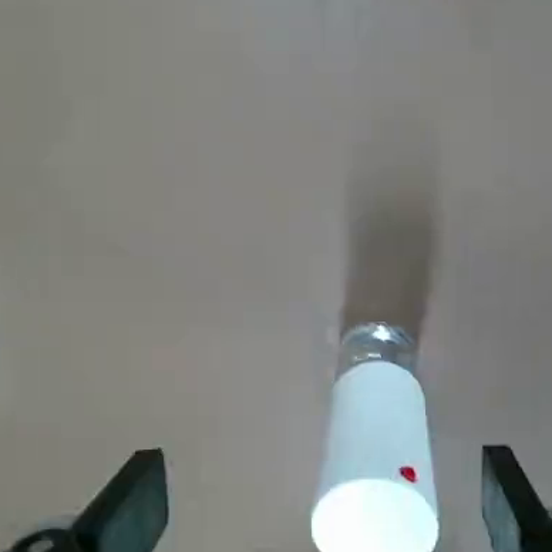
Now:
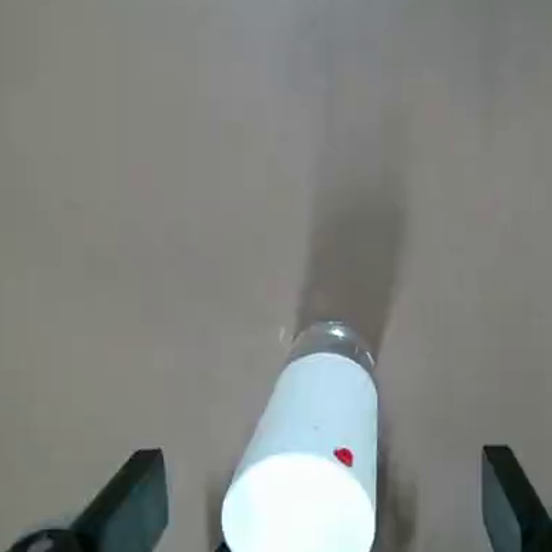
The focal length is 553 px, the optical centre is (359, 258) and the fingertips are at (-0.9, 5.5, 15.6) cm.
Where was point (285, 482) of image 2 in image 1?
[359, 502]
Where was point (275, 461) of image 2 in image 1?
[350, 487]
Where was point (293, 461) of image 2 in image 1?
[365, 486]
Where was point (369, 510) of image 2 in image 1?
[432, 519]
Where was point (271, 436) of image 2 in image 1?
[341, 461]
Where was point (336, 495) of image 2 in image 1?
[403, 509]
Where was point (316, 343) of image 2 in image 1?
[364, 349]
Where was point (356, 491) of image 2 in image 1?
[421, 505]
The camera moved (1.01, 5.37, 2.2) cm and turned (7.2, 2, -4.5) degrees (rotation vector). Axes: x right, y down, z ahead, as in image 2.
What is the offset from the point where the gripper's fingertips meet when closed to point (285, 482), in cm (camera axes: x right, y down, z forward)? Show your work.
Same point in image 1: (359, 502)
Lens distortion: small
Corrected for the turn = (359, 502) rotated by (-7.2, -2, 4.5) degrees = (316, 589)
Parallax in y = 589 − 482 = 107 px
Pixels from centre = 589 − 258 = 331 px
Depth = (focal length × move down − pixels from centre × move ahead) ÷ parallax = (553 × 5.37 − 331 × 2.2) ÷ 107 = (2969.61 − 728.2) ÷ 107 = 2241.41 ÷ 107 = 20.9 cm
Right of the camera = (x − centre x) × depth ÷ focal length = (285 − 359) × 20.9 ÷ 553 = -2.8 cm
Down from the camera = (y − centre y) × depth ÷ focal length = (482 − 258) × 20.9 ÷ 553 = 8.5 cm
Offset = (right, down, depth) − fingertips = (-2.8, 8.5, 20.9) − (-0.9, 5.5, 15.6) = (-1.9, 3.0, 5.3) cm
Between the fingers? no
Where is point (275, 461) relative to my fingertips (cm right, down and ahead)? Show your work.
Same point in image 1: (350, 487)
Lens distortion: small
Corrected for the turn = (350, 487) rotated by (-7.2, -2, 4.5) degrees = (308, 571)
Parallax in y = 571 − 461 = 110 px
Pixels from centre = 571 − 258 = 313 px
Depth = (focal length × move down − pixels from centre × move ahead) ÷ parallax = (553 × 5.37 − 313 × 2.2) ÷ 110 = (2969.61 − 688.6) ÷ 110 = 2281.01 ÷ 110 = 20.7 cm
Right of the camera = (x − centre x) × depth ÷ focal length = (275 − 359) × 20.7 ÷ 553 = -3.1 cm
Down from the camera = (y − centre y) × depth ÷ focal length = (461 − 258) × 20.7 ÷ 553 = 7.6 cm
Offset = (right, down, depth) − fingertips = (-3.1, 7.6, 20.7) − (-0.9, 5.5, 15.6) = (-2.2, 2.1, 5.1) cm
Between the fingers? no
